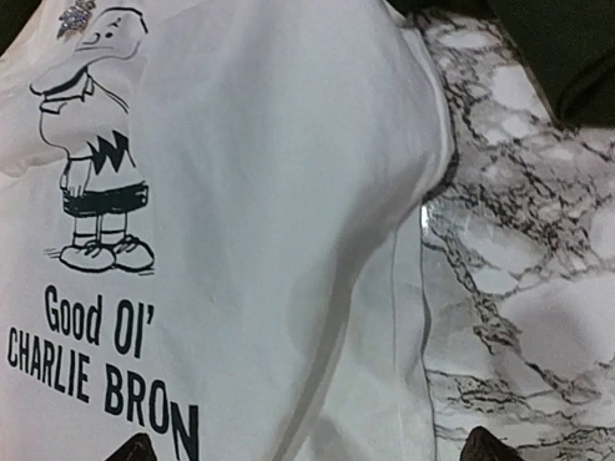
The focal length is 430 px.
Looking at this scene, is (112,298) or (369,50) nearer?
(369,50)

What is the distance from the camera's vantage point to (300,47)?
0.502 ft

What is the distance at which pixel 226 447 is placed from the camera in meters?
0.166

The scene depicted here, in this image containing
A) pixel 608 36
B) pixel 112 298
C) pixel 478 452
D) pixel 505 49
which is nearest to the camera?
pixel 478 452

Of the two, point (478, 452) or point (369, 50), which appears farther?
point (369, 50)

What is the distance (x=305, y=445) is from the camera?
17.0 cm

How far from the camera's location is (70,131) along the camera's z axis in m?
0.225

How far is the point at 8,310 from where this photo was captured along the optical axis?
263 millimetres

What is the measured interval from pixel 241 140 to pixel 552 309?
0.136 m

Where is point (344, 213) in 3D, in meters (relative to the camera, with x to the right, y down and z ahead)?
(0.013, -0.006, 0.145)

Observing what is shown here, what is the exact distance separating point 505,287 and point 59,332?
254 mm

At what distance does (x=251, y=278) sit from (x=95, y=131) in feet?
0.475

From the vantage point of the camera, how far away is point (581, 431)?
13.1 centimetres

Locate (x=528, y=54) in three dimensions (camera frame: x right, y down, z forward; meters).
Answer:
(0.087, -0.070, 0.142)

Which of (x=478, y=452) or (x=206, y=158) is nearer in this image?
(x=478, y=452)

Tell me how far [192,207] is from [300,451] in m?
0.116

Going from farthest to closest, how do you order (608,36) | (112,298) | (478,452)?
(112,298)
(608,36)
(478,452)

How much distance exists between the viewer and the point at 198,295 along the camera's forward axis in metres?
0.175

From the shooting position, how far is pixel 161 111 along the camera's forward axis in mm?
166

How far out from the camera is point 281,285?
0.156m

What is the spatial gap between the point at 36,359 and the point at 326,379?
0.210 metres

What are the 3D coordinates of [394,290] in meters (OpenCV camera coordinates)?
(0.035, 0.024, 0.166)

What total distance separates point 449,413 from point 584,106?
132mm
